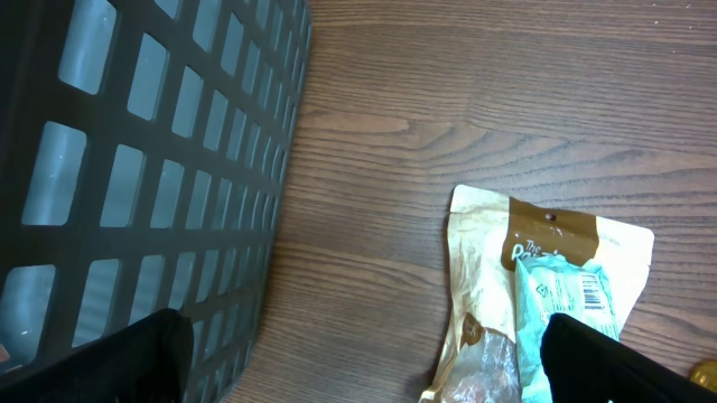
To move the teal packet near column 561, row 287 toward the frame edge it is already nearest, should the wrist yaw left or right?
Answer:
Left
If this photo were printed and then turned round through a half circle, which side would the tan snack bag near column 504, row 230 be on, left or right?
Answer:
Left
